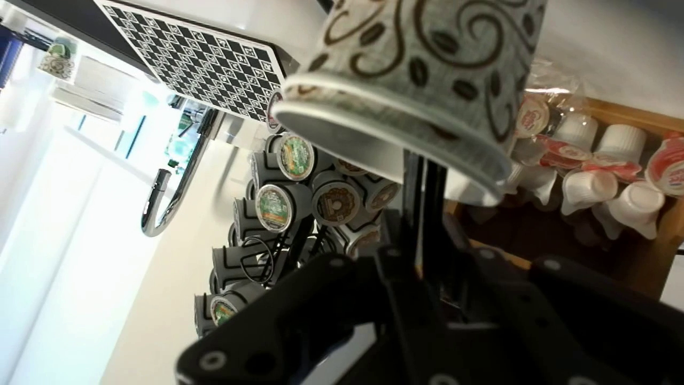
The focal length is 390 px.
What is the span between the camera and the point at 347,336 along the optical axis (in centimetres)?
12.1

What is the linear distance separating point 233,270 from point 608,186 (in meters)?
0.37

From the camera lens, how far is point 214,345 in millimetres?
86

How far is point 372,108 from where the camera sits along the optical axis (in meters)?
0.10

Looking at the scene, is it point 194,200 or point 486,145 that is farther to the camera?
point 194,200

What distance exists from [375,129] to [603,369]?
0.07 metres

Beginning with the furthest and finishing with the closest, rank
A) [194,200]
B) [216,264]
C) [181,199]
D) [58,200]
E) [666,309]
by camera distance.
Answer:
[58,200]
[194,200]
[181,199]
[216,264]
[666,309]

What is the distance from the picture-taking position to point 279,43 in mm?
432

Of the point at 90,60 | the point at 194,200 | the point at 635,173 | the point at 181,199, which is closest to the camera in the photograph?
the point at 635,173

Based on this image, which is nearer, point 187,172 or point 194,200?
point 187,172

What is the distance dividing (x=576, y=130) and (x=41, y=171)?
273.2 cm

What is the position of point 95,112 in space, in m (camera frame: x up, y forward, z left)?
(0.285, 1.375, 0.877)

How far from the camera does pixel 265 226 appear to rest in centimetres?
41.5

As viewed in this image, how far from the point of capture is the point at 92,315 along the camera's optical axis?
1495 mm

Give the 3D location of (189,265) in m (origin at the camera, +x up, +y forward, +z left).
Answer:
(-0.199, 1.092, 0.433)

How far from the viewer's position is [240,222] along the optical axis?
16.92 inches

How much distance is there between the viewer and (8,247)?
2146 mm

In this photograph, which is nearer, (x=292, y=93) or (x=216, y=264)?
(x=292, y=93)

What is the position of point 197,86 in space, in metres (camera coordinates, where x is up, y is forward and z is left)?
(0.174, 0.638, 0.240)

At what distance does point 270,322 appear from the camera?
0.09m

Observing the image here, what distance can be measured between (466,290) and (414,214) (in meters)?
0.04

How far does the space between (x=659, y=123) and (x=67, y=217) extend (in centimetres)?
222.2

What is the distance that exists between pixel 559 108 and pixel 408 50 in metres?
0.25
